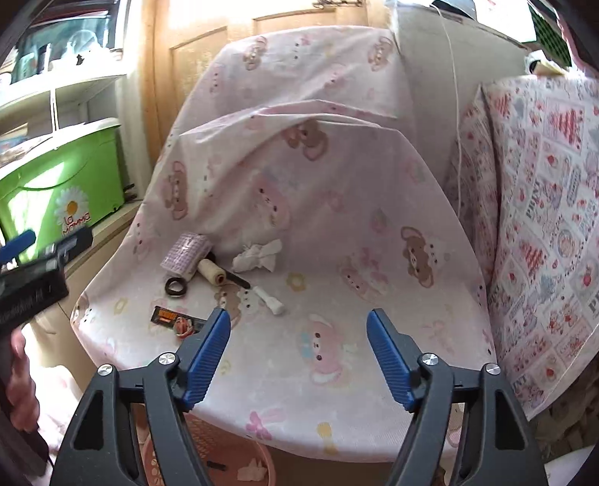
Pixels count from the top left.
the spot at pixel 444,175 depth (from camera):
0.39 m
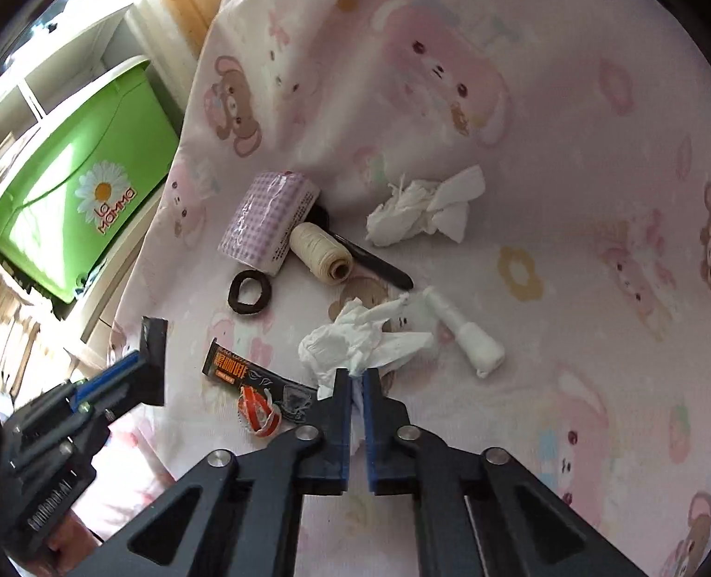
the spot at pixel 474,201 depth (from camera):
0.15 m
